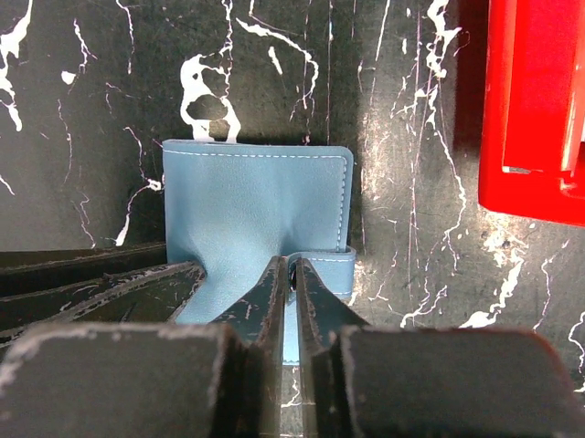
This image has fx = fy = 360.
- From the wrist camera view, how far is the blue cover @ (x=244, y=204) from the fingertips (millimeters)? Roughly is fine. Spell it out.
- Thirty-three millimetres.
